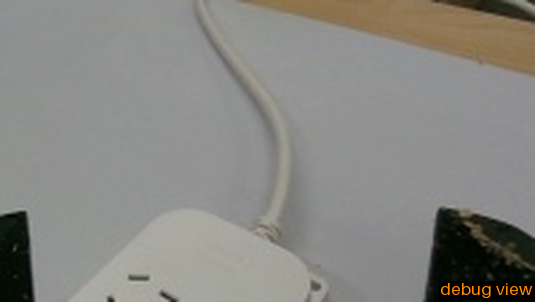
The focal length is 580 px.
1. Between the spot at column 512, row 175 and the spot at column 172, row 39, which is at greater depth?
The spot at column 172, row 39.
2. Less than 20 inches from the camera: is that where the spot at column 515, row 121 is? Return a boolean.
True
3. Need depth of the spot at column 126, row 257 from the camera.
About 8.3 inches.
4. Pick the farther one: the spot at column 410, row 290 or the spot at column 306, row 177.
The spot at column 306, row 177.
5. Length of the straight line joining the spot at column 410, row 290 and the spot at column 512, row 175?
About 3.6 inches.
